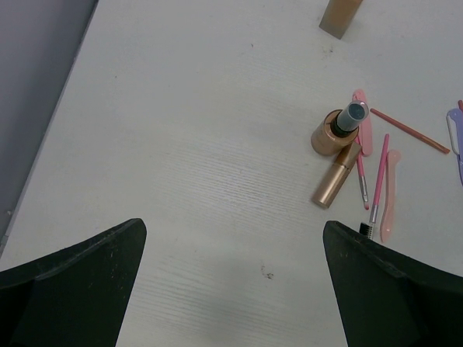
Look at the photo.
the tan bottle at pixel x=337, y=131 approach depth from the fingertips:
5.6 inches
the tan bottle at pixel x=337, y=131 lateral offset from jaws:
right: 3.6 inches
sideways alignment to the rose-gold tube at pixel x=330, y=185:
right: 3.8 inches
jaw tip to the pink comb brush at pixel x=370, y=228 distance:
9.3 inches
